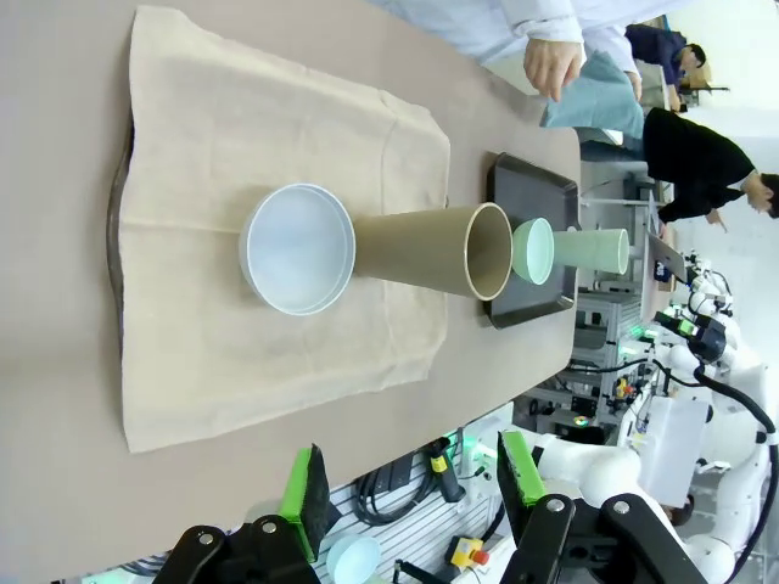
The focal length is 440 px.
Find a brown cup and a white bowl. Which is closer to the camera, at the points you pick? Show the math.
Brown cup: at (427, 251), depth ≈ 38.2 cm
White bowl: at (297, 251), depth ≈ 42.3 cm
Comparison: 38.2 < 42.3
Answer: brown cup
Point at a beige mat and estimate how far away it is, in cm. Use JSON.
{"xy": [244, 121], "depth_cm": 36.7}
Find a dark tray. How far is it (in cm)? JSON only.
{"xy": [116, 220], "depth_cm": 30.1}
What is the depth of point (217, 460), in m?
0.416
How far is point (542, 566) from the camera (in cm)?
7.7
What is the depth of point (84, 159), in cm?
27.3
